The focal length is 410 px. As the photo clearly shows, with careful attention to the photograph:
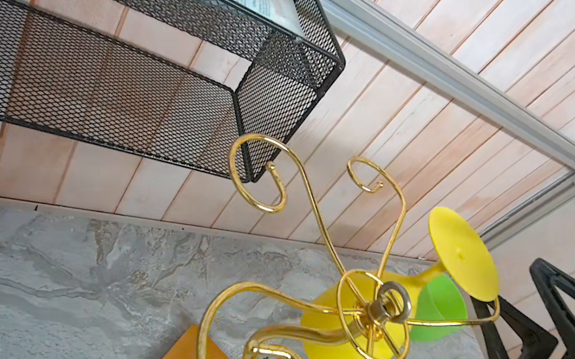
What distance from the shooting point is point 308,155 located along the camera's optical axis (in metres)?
0.577

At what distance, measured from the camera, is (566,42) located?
51.7 centimetres

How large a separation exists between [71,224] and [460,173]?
592mm

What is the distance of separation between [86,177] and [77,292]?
0.125 metres

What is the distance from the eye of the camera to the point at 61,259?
48.3cm

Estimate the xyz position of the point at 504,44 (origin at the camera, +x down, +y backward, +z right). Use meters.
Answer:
(-0.164, -0.502, 0.281)

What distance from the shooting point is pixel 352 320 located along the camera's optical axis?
239 millimetres

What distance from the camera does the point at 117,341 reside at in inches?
18.33

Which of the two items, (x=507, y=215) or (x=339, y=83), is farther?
(x=507, y=215)

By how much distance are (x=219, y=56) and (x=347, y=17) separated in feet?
0.460

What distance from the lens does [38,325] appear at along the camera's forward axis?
17.11 inches

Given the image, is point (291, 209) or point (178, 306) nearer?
point (178, 306)

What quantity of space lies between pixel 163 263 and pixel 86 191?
125 mm

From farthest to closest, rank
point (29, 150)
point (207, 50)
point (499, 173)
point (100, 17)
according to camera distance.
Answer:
point (499, 173) > point (29, 150) > point (207, 50) > point (100, 17)

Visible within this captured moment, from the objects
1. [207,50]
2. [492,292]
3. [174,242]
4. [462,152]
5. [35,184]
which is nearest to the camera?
[492,292]

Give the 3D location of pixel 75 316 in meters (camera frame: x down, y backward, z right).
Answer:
(0.135, -0.457, -0.221)

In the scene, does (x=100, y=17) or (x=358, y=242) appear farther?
(x=358, y=242)

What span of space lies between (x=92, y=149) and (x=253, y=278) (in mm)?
269

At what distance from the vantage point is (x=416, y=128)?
591 mm

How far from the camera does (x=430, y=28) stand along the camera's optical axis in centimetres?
46.3

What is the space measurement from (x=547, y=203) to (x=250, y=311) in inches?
25.06

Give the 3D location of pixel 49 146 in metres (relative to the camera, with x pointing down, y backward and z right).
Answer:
(-0.034, -0.470, -0.256)

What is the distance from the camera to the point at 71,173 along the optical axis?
19.84 inches
